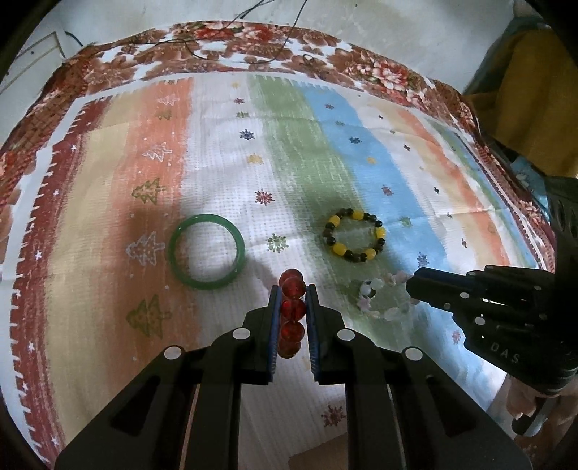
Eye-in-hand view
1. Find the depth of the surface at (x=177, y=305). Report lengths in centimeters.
Depth: 16.4 cm.
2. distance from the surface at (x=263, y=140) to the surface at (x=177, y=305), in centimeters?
Estimated: 24.2 cm.
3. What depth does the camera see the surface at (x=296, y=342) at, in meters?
0.112 m or so.
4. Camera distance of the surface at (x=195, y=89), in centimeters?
The camera is 32.5 cm from the surface at (x=195, y=89).
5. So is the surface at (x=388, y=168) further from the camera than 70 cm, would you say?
No.
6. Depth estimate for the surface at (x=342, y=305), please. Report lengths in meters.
Its depth is about 0.205 m.
